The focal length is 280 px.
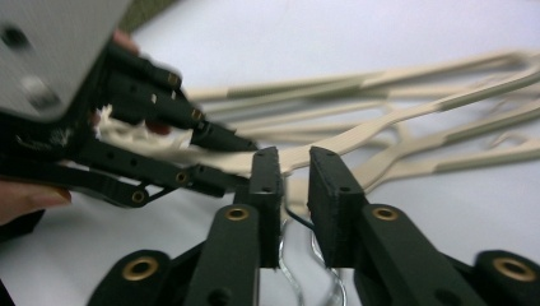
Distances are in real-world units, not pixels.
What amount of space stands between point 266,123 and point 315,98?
2.04 inches

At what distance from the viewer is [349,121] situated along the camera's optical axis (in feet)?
0.78

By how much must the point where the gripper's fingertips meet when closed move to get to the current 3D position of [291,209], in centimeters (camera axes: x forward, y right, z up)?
(8.6, 0.6, -3.4)

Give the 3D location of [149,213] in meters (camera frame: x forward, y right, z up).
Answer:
(0.218, -0.095, -0.048)

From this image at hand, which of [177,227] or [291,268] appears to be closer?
[291,268]

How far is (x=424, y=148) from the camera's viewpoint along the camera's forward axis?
0.688 feet

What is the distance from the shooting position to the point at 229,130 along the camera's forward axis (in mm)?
175

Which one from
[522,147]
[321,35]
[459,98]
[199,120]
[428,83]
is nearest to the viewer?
[199,120]

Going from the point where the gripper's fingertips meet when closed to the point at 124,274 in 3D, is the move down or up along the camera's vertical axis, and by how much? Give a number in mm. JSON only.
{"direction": "down", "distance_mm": 18}

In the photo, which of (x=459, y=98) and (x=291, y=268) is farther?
(x=459, y=98)

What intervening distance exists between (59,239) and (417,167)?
0.926ft

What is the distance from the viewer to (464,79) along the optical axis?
0.24m

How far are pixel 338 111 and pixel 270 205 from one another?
0.19m

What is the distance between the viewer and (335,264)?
3.21 inches

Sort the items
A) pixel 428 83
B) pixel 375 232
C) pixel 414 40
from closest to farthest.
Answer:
pixel 375 232 → pixel 428 83 → pixel 414 40

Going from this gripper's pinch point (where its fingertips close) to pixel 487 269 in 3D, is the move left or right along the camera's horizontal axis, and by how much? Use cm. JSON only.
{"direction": "right", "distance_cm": 3.5}

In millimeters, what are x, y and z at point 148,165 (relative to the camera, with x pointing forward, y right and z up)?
(139, -61, -6)

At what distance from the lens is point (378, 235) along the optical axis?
62 mm

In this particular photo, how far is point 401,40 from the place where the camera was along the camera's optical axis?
289 mm

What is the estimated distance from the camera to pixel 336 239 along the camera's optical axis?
7.9cm

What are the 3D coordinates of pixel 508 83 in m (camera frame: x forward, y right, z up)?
(0.222, 0.193, 0.056)

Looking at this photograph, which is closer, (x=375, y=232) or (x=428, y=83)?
(x=375, y=232)

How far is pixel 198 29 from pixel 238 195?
1.163ft

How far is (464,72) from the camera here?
24.7 centimetres

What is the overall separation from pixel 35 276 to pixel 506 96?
39.2 cm

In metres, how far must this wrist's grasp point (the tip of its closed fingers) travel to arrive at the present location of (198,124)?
0.08

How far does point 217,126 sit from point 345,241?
0.11 m
